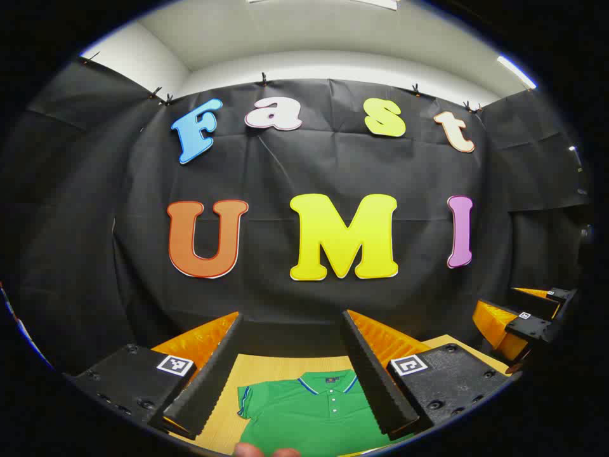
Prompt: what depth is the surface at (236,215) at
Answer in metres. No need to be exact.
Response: Estimated at 0.60 m.

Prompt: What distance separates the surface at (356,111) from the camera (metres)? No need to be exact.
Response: The camera is 0.68 m from the surface at (356,111).

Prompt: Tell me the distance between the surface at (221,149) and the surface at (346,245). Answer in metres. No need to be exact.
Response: Best guess: 0.58 m.

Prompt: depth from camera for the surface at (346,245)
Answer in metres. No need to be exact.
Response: The camera is 0.60 m from the surface at (346,245).

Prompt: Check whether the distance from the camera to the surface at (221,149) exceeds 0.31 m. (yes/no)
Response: Yes.

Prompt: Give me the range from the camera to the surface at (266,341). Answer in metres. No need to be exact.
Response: It's about 0.57 m away.

